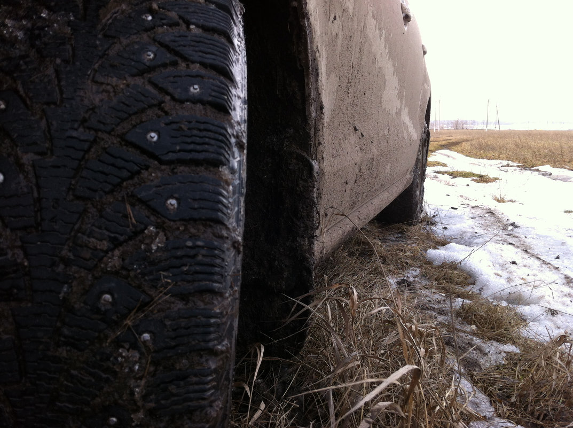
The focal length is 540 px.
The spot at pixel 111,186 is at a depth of 277 mm.
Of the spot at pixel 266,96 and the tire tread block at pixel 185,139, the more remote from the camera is the spot at pixel 266,96.
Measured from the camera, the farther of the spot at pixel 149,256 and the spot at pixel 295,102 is the spot at pixel 295,102.
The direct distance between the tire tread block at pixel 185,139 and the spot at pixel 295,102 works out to 91 mm.
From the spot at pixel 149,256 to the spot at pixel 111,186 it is 41 mm.
